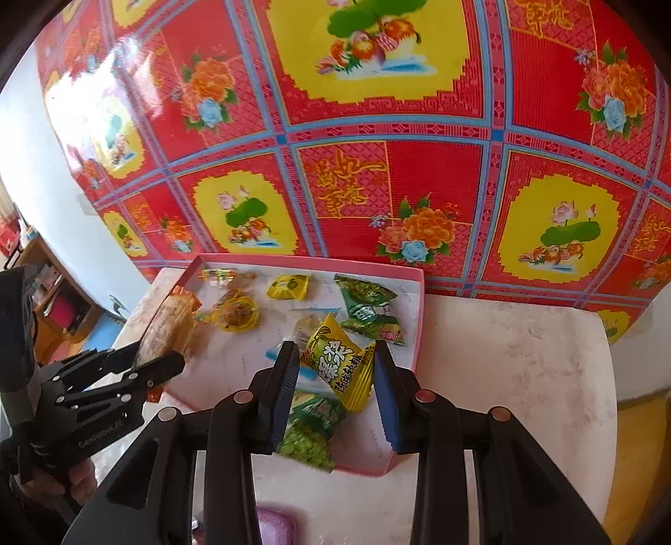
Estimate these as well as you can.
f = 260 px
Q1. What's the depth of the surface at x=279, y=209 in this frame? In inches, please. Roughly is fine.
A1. 9 inches

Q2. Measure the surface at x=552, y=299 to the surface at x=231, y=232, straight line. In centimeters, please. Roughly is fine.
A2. 35 centimeters

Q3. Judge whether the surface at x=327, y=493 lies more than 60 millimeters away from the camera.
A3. yes

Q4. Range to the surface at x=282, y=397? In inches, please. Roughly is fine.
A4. 3 inches

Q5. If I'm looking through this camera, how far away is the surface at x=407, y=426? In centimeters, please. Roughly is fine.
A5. 7 centimeters

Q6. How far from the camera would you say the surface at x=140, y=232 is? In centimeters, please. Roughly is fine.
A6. 31 centimeters

